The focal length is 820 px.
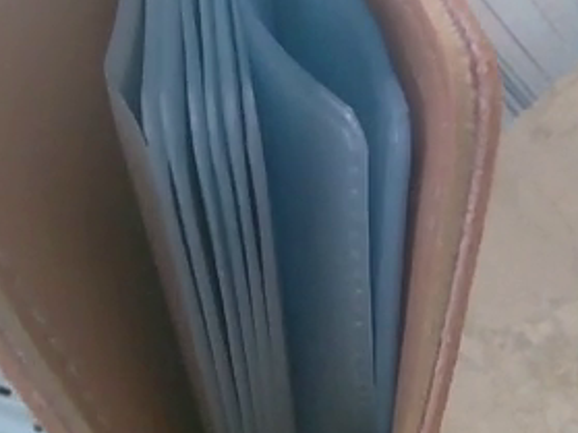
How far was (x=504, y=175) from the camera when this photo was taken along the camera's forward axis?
0.632 meters

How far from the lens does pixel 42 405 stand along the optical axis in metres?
0.072

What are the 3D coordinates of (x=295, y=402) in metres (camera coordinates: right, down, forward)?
(0.001, 0.020, 0.091)

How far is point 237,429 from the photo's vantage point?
9.0cm

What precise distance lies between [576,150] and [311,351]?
54.1 cm

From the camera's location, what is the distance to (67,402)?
7.2cm

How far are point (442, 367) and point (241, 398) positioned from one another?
2.6 cm

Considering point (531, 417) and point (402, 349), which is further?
point (531, 417)

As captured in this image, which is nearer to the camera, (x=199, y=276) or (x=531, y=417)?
(x=199, y=276)

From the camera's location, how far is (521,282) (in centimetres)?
53.2

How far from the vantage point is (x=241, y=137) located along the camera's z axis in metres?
0.076

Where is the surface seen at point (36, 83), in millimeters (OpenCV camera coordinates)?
(-22, -12, 76)

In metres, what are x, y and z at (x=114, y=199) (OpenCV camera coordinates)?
(-0.017, -0.002, 0.086)

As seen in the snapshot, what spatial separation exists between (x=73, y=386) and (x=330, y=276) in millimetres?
25

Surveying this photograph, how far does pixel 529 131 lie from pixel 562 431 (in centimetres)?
29.4

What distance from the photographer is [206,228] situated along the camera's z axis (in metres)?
0.080

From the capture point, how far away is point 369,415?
8.5 cm

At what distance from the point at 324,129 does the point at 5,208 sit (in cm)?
2.7

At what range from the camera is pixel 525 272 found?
535 mm
